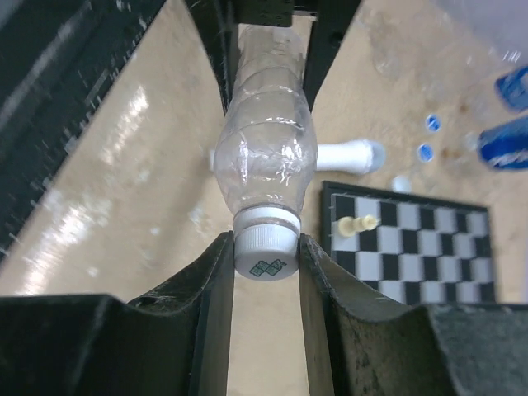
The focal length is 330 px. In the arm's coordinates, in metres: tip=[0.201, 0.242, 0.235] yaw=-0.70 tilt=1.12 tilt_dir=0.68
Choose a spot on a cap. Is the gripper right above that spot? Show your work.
Cap: pixel (265, 247)
Spot straight below the gripper: (267, 241)
Offset right in the picture ≈ -0.007 m
Offset up in the picture ≈ -0.003 m
Picture right, in the arm's axes = (cos(yaw), sin(yaw)) = (cos(-0.70), sin(-0.70)) = (0.765, -0.644)
Picture up, in the arm's axes = (-sin(yaw), cos(yaw)) = (0.644, 0.765)
Move = offset right × picture right + offset up × picture up = -0.007 × (0.765, -0.644) + (-0.003) × (0.644, 0.765) = (-0.007, 0.002) m
New position = tip + move = (0.201, 0.242) + (-0.007, 0.002) = (0.194, 0.244) m
Length of the move = √((-0.007)² + 0.002²) = 0.007 m
Lined up (within 0.02 m)? 0.007 < 0.02, so yes
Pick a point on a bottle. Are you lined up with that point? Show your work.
Bottle: pixel (266, 148)
Spot straight below the gripper: (267, 241)
Offset right in the picture ≈ -0.003 m
Offset up in the picture ≈ 0.044 m
Picture right, in the arm's axes = (cos(yaw), sin(yaw)) = (cos(-0.70), sin(-0.70)) = (0.765, -0.644)
Picture up, in the arm's axes = (-sin(yaw), cos(yaw)) = (0.644, 0.765)
Move = offset right × picture right + offset up × picture up = -0.003 × (0.765, -0.644) + 0.044 × (0.644, 0.765) = (0.026, 0.036) m
New position = tip + move = (0.201, 0.242) + (0.026, 0.036) = (0.227, 0.278) m
Length of the move = √(0.026² + 0.036²) = 0.044 m
Lined up (within 0.02 m)? 0.044 ≥ 0.02, so no
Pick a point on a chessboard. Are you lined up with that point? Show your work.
Chessboard: pixel (426, 253)
Spot straight below the gripper: (267, 241)
Offset right in the picture ≈ 0.319 m
Offset up in the picture ≈ 0.011 m (as if seen from straight overhead; perspective puts the point's pixel below the landing spot)
Picture right, in the arm's axes = (cos(yaw), sin(yaw)) = (cos(-0.70), sin(-0.70)) = (0.765, -0.644)
Picture up, in the arm's axes = (-sin(yaw), cos(yaw)) = (0.644, 0.765)
Move = offset right × picture right + offset up × picture up = 0.319 × (0.765, -0.644) + 0.011 × (0.644, 0.765) = (0.251, -0.197) m
New position = tip + move = (0.201, 0.242) + (0.251, -0.197) = (0.452, 0.045) m
Length of the move = √(0.251² + (-0.197)²) = 0.319 m
Lined up (within 0.02 m)? 0.319 ≥ 0.02, so no
